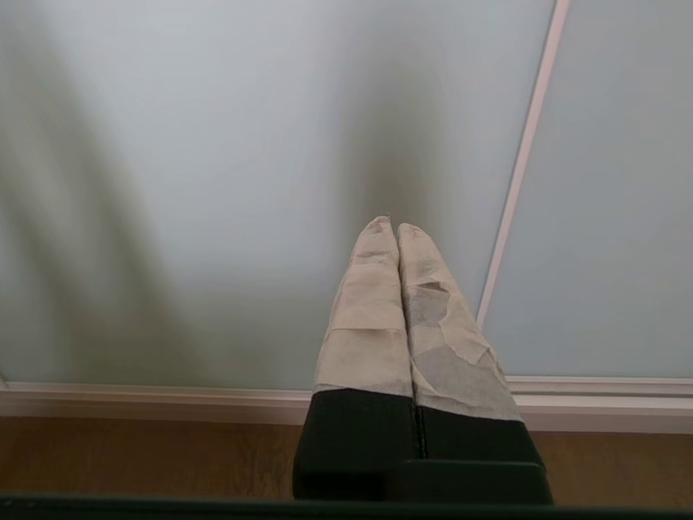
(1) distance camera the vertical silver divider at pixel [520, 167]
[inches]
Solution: The depth is 20.1 inches.
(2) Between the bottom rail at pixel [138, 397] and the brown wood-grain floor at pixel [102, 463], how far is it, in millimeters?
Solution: About 126 millimeters, straight-line.
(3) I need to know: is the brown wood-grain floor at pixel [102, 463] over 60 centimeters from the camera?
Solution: yes
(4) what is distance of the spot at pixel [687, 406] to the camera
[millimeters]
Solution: The depth is 808 millimeters.
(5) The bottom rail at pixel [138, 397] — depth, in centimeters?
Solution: Somewhere near 80.9 centimeters.
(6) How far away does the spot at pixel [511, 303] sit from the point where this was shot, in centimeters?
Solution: 65.6 centimeters from the camera.
